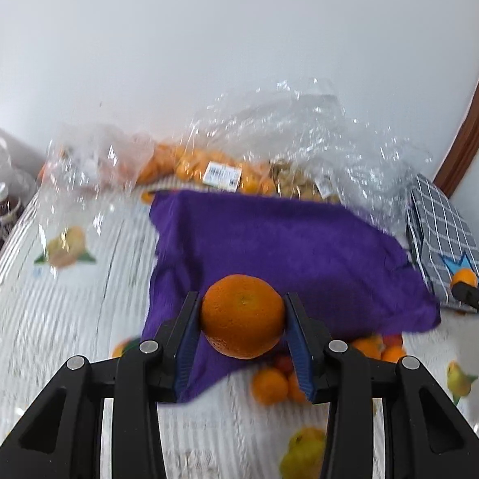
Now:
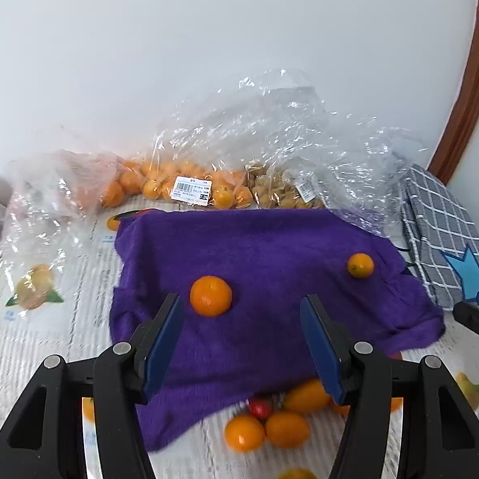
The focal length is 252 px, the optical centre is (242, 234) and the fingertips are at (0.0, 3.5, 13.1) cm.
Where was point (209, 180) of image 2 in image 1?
[239, 168]
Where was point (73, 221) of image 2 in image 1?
[111, 191]
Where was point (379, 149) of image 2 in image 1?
[391, 156]
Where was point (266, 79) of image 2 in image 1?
[299, 85]
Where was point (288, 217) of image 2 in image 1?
[307, 208]
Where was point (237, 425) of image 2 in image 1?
[261, 379]
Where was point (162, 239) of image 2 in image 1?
[198, 213]
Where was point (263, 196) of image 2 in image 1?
[285, 188]
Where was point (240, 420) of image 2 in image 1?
[264, 375]
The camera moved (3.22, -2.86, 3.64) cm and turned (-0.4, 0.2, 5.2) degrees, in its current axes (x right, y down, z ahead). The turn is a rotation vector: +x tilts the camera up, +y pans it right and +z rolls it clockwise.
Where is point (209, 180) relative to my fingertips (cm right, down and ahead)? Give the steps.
Same point in image 1: (239, 168)
Lens distortion: small
With the camera's turn undone = (239, 168) rotated by (0.4, -0.2, -5.2) degrees = (232, 167)
Shift in x = 232 - 209 = 23 px
Pixels from centre = 232 - 242 = -10 px
Depth = (focal length * move right - pixels from centre * move ahead) / shift = (252 * 3.22 - (-10) * 3.64) / 23 = (811.44 - (-36.4)) / 23 = 847.84 / 23 = 36.9 cm
Right of the camera = (x - centre x) * depth / focal length = (209 - 242) * 36.9 / 252 = -4.8 cm
Down from the camera = (y - centre y) * depth / focal length = (180 - 234) * 36.9 / 252 = -7.9 cm
From the fingertips = (right, down, depth) - fingertips = (-4.8, -7.9, 36.9) - (0.0, 3.5, 13.1) = (-4.8, -11.4, 23.8) cm
Between the fingers? no
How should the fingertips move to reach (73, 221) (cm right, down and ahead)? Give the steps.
Same point in image 1: (111, 191)
Lens distortion: too large to triangulate
Estimated depth ~ 27.1 cm
Right of the camera ~ -21.8 cm
Down from the camera ~ -1.6 cm
From the fingertips = (right, down, depth) - fingertips = (-21.8, -1.6, 27.1) - (0.0, 3.5, 13.1) = (-21.8, -5.1, 14.0) cm
Between the fingers? no
